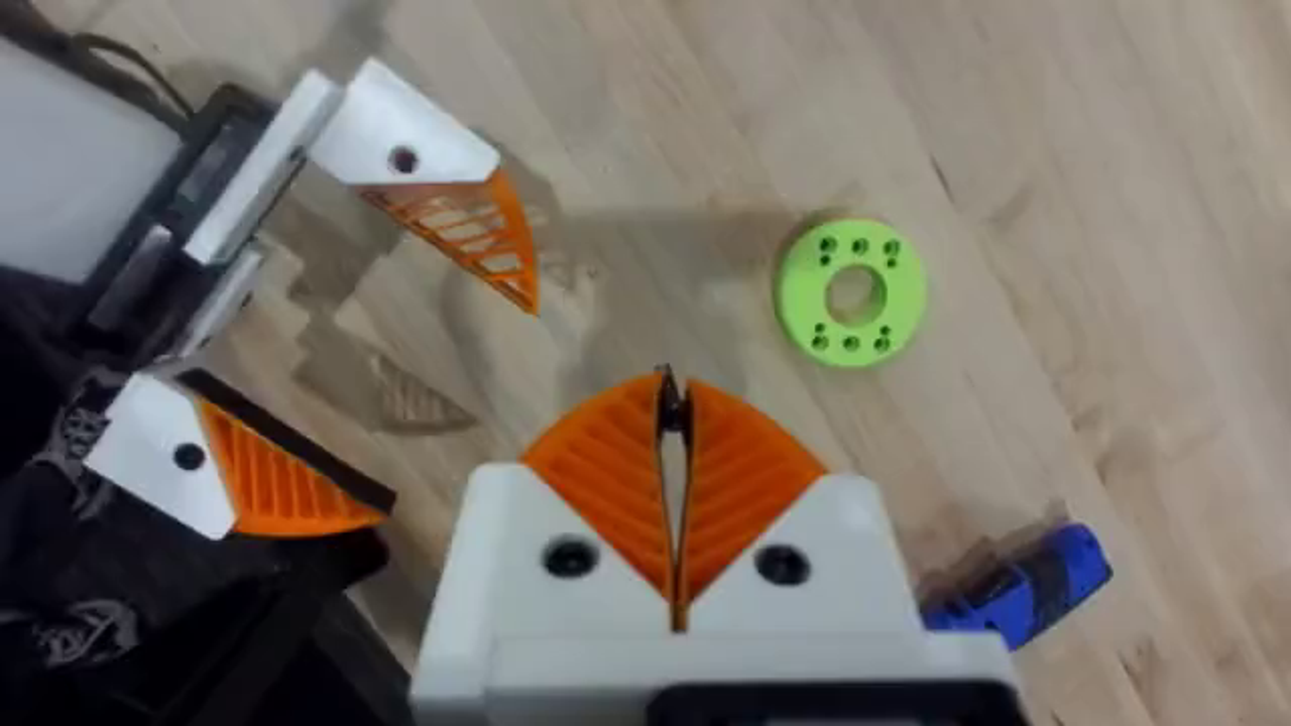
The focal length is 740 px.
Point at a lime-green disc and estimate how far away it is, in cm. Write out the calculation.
Pixel: (854, 341)
Edge pixels: (775, 293), (924, 293)
Apparent size = 924 - 775 = 149 px
True size: about 9.3 cm
Distance = focal length * true size / apparent size = 740 * 9.3 / 149 = 46.2 cm
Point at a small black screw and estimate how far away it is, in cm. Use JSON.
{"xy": [190, 456], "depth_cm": 25.9}
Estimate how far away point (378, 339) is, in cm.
44.0
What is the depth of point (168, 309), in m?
0.246
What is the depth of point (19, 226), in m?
0.197
